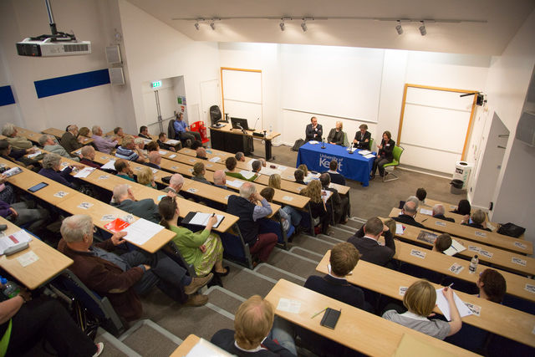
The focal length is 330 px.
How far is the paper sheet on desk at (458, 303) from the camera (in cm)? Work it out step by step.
Endpoints: (437, 288), (462, 317)
Physical size ≈ 33.3 cm
Size in pixels = sqrt((462 - 437)^2 + (317 - 288)^2) = 38 px
Distance from the camera = focal length * physical size / size in pixels = 330 * 33.3 / 38 = 289.2 cm
